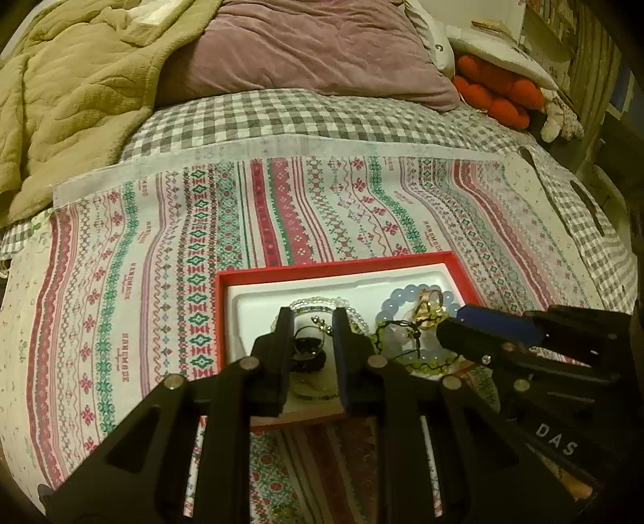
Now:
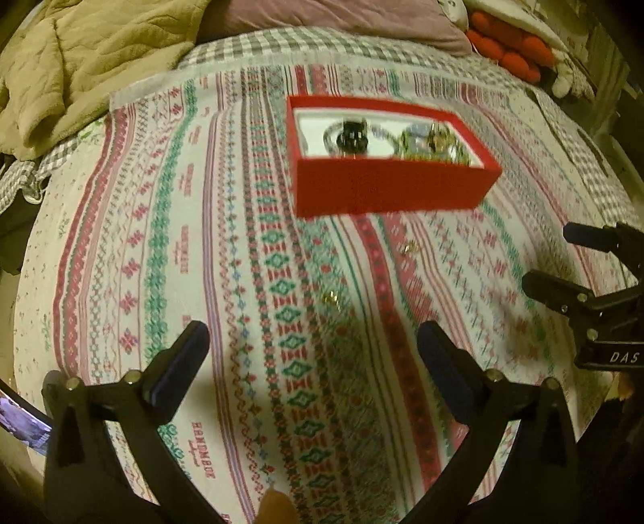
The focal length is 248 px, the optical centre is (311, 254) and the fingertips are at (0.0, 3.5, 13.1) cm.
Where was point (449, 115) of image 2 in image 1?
[442, 255]
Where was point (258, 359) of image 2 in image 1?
out of view
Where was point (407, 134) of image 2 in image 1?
[382, 325]
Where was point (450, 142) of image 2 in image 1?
[441, 323]
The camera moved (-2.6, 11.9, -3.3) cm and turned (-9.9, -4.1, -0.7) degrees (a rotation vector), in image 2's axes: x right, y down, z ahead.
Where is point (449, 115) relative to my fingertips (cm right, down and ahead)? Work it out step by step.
Same point in image 1: (442, 255)
Lens distortion: too large to triangulate
Estimated depth ≈ 20.3 cm
Right of the camera ≈ 14.6 cm
Down from the camera ≈ -14.6 cm
From the fingertips = (right, down, depth) − fingertips = (14.6, -14.6, 20.3) − (0.0, 3.5, 13.1) = (14.6, -18.1, 7.2) cm
Would the fingertips close on that exact spot? no
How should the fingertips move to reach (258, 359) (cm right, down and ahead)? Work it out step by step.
Same point in image 1: out of view, so can't triangulate
Estimated depth ≈ 13.6 cm
Right of the camera ≈ -3.2 cm
Down from the camera ≈ 6.2 cm
From the fingertips = (right, down, depth) − fingertips = (-3.2, 6.2, 13.6) − (0.0, 3.5, 13.1) = (-3.2, 2.7, 0.5) cm
Would the fingertips close on that exact spot? no
